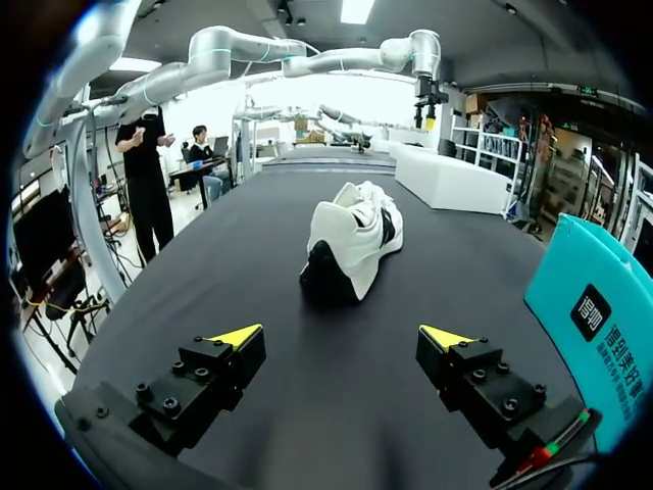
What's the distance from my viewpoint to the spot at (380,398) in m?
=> 0.16 meters.
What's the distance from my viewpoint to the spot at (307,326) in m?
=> 0.23 meters.
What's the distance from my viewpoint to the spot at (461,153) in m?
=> 4.08 meters.
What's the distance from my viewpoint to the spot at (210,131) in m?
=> 3.79 meters.
